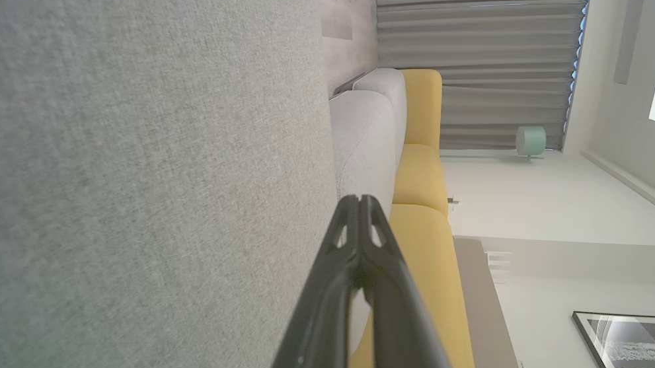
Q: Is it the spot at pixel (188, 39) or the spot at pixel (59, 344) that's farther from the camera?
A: the spot at pixel (188, 39)
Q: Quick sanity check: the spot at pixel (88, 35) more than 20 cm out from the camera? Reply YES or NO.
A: NO
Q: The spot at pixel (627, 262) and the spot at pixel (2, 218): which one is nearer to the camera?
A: the spot at pixel (2, 218)
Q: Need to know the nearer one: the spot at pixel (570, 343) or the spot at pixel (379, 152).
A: the spot at pixel (379, 152)
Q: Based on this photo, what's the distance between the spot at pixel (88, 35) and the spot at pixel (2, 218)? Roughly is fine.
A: roughly 7 cm
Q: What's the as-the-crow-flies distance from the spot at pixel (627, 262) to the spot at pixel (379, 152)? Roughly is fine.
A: roughly 189 cm
